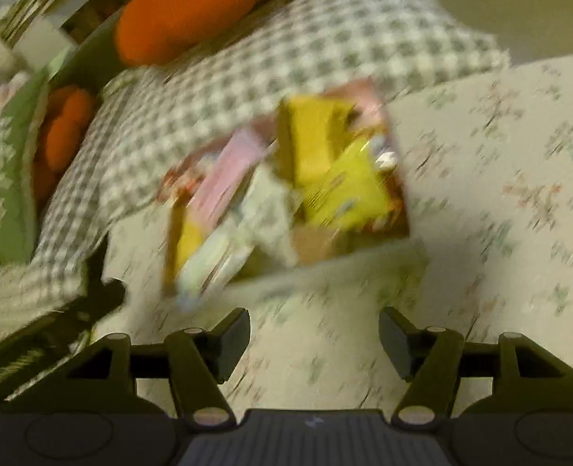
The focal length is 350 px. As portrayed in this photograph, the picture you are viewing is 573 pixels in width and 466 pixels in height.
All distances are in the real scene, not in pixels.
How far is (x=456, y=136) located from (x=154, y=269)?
0.382m

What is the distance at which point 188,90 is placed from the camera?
44.6 centimetres

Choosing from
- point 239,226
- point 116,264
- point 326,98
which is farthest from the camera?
point 116,264

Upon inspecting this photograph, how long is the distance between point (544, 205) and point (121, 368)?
298mm

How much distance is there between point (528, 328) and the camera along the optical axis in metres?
0.196

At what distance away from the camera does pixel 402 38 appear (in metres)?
0.321

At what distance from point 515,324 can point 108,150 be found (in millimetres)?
663

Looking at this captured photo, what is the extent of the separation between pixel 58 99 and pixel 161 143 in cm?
43.6

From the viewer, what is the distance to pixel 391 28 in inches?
12.83

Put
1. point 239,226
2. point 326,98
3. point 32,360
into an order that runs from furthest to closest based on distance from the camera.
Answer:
1. point 326,98
2. point 239,226
3. point 32,360

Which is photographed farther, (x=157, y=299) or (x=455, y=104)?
(x=157, y=299)

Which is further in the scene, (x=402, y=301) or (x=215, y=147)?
(x=215, y=147)

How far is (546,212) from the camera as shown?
0.223m

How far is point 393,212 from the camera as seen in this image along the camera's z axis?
0.247 m

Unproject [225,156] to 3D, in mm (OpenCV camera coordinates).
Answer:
(-59, -72, 321)

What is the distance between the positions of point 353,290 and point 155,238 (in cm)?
28.9

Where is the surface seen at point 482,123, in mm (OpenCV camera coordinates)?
(190, -108, 288)

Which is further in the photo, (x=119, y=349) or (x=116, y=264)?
(x=116, y=264)

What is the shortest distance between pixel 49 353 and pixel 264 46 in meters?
0.409

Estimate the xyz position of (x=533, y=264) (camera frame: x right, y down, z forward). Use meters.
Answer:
(0.185, 0.024, 0.214)

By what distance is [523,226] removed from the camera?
23.0 centimetres

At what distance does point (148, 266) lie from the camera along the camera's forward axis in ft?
1.416

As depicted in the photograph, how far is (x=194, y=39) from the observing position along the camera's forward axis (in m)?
0.428
